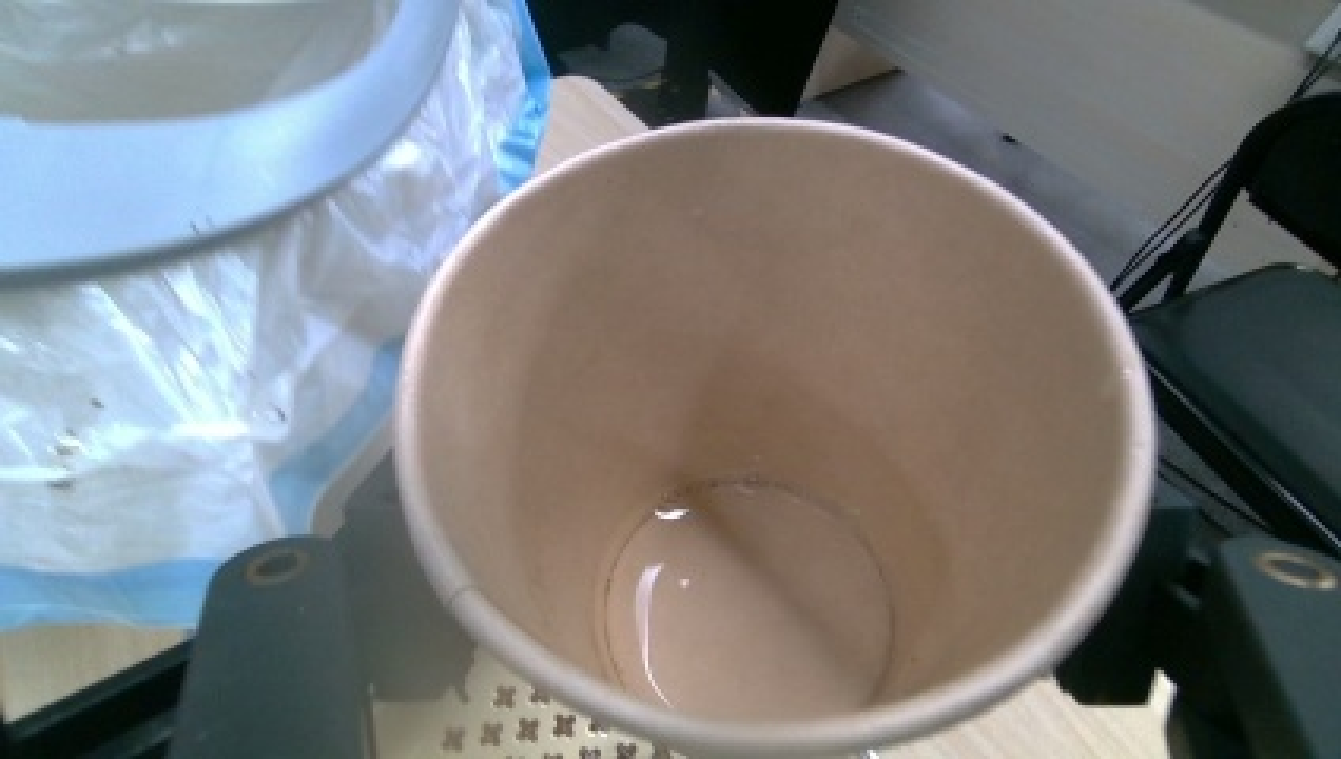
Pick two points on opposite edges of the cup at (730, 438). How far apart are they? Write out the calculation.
True size ≈ 7.2 cm
Opposite edges: (396, 438), (1152, 438)
Apparent size = 1152 − 396 = 756 px
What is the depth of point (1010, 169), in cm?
177.5
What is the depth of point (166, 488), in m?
0.142
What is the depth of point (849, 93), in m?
1.919
